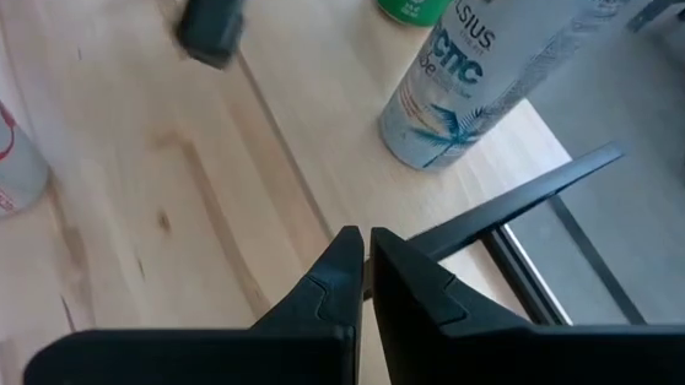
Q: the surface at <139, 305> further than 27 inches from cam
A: no
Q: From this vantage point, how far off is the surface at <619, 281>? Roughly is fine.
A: about 59 inches
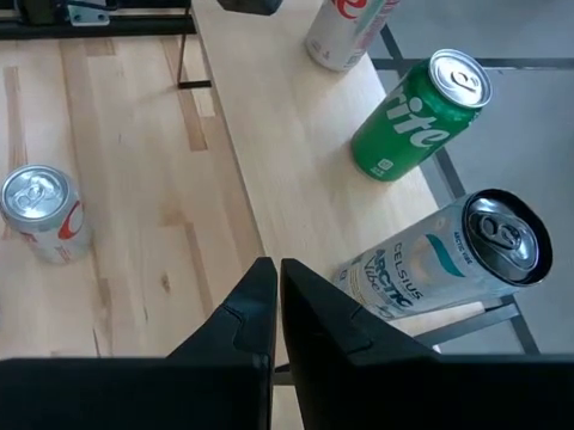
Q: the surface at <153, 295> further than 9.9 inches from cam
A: yes
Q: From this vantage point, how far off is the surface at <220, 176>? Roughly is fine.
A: about 20 inches
